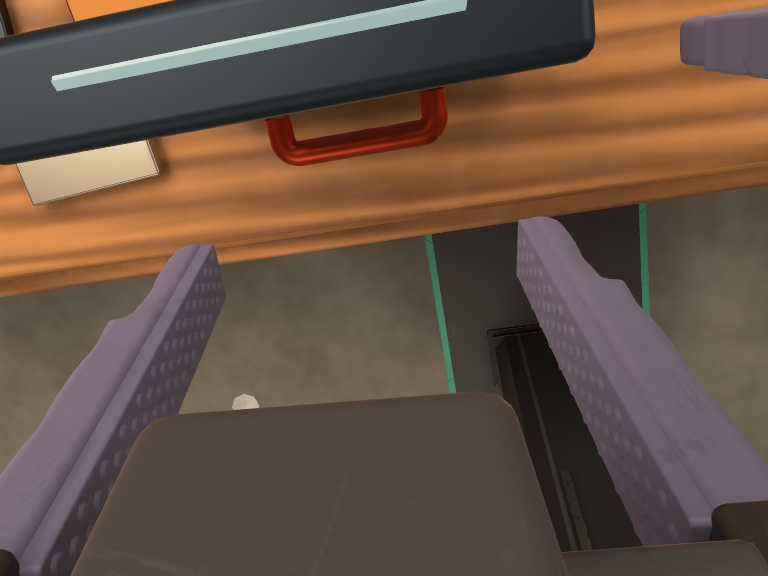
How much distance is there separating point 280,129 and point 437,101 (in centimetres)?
12.1

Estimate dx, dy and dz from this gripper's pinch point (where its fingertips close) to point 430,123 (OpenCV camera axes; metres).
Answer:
(0.039, -0.115, 0.290)

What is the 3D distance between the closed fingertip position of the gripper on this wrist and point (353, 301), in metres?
1.299

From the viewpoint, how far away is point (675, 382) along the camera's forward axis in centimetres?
9.9

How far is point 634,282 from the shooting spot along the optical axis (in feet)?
3.718

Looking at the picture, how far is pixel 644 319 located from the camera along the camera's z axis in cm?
11.5

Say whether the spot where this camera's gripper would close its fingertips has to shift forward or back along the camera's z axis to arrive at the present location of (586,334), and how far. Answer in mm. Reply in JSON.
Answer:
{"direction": "back", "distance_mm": 55}

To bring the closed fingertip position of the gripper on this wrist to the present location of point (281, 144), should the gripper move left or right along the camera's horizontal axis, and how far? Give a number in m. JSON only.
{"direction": "left", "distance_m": 0.075}

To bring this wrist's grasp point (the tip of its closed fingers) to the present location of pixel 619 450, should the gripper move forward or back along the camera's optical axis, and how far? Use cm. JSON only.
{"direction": "back", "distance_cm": 6.9}

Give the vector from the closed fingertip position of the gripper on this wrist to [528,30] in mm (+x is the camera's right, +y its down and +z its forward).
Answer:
(57, -87, 57)

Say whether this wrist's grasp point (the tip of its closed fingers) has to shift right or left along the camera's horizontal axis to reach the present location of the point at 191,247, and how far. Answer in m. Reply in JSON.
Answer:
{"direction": "left", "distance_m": 0.046}

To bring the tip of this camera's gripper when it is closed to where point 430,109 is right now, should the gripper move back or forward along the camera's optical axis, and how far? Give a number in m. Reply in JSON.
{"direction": "forward", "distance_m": 0.286}

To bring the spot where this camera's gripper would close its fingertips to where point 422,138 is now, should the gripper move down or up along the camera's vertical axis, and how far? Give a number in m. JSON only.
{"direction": "up", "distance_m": 0.105}

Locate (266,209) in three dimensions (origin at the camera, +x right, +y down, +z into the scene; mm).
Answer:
(-115, -77, 601)

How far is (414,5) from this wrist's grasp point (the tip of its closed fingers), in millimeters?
113

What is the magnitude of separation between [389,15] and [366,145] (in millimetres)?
241

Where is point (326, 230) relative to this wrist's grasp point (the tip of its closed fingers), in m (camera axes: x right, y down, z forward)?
(-0.053, -0.049, 0.439)

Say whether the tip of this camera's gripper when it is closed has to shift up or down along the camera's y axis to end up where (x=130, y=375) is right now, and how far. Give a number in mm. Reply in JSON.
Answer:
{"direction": "down", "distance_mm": 24}

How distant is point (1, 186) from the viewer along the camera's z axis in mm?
619
